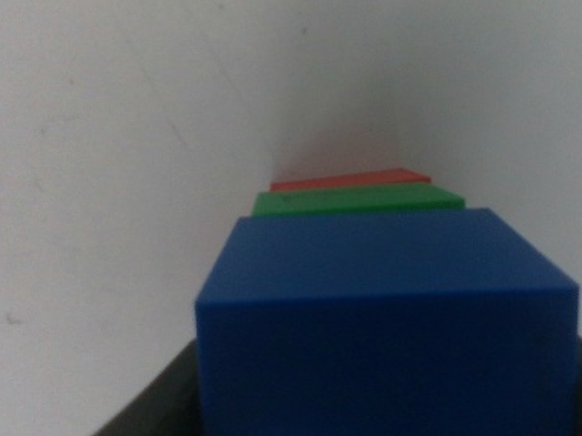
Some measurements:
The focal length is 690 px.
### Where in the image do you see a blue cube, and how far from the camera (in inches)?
column 387, row 332, 3.9 inches

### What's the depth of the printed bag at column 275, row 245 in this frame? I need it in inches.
no printed bag in view

